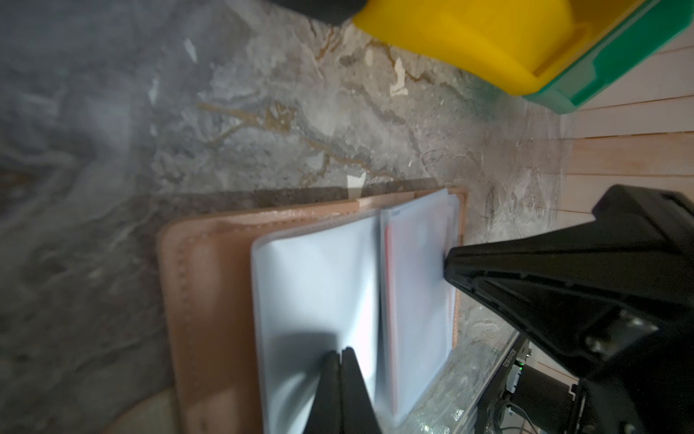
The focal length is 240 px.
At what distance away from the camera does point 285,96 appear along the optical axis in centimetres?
7.0

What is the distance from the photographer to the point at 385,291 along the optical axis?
107 mm

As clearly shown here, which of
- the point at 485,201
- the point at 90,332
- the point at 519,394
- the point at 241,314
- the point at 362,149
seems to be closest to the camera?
the point at 90,332

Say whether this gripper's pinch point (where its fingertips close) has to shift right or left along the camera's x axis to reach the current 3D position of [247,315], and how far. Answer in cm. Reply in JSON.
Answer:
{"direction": "left", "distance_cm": 2.7}

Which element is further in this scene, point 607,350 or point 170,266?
point 607,350

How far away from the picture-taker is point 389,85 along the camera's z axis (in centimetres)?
9.7

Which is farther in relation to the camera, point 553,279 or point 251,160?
point 553,279

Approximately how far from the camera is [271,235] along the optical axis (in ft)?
0.24

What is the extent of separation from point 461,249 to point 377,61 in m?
0.10

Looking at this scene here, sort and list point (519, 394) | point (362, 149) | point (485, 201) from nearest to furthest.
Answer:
1. point (362, 149)
2. point (485, 201)
3. point (519, 394)

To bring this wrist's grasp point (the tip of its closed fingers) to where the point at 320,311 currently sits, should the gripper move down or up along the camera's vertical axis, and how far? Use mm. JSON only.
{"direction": "up", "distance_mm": 21}

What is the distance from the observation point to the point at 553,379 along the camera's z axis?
320 millimetres

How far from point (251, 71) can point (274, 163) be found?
2.2 cm

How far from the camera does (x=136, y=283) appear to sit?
54 millimetres

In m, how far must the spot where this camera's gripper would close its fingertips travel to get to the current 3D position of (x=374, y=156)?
0.08

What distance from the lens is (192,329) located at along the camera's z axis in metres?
0.06

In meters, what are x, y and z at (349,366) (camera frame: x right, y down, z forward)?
(0.003, 0.046, 0.082)

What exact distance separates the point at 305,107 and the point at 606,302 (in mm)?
141

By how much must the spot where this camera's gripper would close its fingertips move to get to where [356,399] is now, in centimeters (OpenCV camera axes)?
(0.4, -0.4, -2.7)

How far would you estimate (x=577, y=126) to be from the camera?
0.43 meters

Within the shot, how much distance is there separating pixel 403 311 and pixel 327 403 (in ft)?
0.19

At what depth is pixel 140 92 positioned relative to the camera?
0.05 m

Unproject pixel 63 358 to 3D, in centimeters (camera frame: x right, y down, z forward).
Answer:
(-5.6, 2.6, 4.8)

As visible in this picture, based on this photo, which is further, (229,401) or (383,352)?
(383,352)

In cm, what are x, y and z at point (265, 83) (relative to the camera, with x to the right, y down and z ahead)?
(-2.0, -3.5, 6.6)

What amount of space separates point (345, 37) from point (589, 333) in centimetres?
15.4
